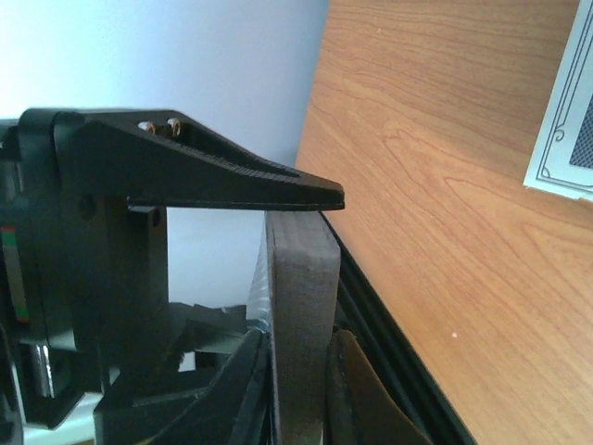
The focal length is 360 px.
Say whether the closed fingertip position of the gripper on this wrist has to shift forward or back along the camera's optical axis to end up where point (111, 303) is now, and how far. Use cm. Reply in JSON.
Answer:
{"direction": "forward", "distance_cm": 2.5}

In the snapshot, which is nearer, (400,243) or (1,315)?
(1,315)

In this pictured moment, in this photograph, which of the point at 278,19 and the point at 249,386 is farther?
the point at 278,19

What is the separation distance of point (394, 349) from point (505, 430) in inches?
4.33

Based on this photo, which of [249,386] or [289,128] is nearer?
[249,386]

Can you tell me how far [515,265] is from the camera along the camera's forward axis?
0.19m

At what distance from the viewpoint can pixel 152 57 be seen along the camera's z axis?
44.1 cm

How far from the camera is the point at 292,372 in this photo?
0.08 metres

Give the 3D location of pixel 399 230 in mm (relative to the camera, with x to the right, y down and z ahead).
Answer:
(82, 7, 289)

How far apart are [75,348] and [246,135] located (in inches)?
17.58

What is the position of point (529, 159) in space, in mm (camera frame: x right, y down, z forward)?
(119, -32, 185)

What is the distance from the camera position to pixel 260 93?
0.50 meters

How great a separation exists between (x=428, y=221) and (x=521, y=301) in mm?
84

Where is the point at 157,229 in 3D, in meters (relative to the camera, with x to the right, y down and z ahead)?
(-0.059, 0.003, 0.152)

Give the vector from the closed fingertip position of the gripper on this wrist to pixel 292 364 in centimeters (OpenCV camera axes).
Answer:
(-0.2, -0.4, -1.9)

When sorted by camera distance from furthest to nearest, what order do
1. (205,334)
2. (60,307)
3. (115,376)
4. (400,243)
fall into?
1. (400,243)
2. (205,334)
3. (115,376)
4. (60,307)

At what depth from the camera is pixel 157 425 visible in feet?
0.40

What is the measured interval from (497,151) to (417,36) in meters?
0.12

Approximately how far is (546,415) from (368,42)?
1.021ft

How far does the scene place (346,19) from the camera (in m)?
0.38

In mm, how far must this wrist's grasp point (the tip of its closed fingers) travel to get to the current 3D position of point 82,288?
67

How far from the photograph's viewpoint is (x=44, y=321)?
0.11 meters

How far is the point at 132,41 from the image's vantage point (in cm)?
42.7

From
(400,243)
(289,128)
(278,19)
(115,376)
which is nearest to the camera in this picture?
(115,376)

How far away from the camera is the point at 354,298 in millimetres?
357

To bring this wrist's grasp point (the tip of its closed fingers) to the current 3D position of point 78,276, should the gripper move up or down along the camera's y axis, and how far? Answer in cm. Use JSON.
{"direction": "up", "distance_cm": 1.8}

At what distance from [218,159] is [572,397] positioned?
0.19m
